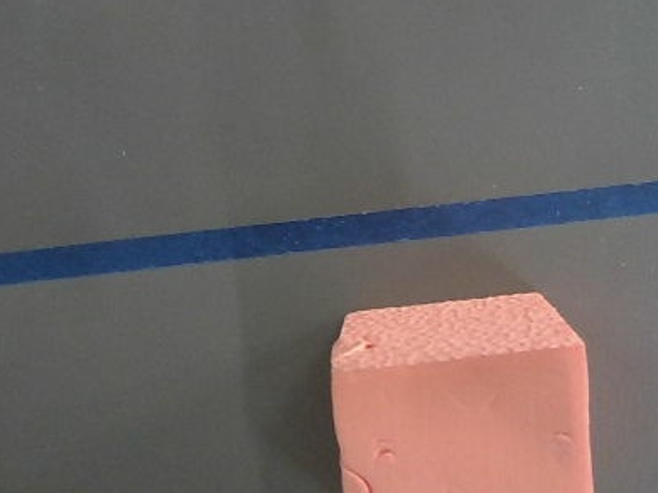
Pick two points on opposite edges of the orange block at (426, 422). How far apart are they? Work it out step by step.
True size ≈ 5.9 cm
Edges: (336, 428), (587, 414)
Size in the image = √((587 − 336)² + (428 − 414)²) = 251 px
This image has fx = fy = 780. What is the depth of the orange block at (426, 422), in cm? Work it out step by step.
Depth = focal length × true size ÷ size in the image = 780 × 5.9 ÷ 251 = 18.3 cm
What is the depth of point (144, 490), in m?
0.236
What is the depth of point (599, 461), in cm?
24.2
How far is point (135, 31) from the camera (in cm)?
23.7
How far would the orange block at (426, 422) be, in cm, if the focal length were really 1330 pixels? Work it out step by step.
Depth = focal length × true size ÷ size in the image = 1330 × 5.9 ÷ 251 = 31.3 cm
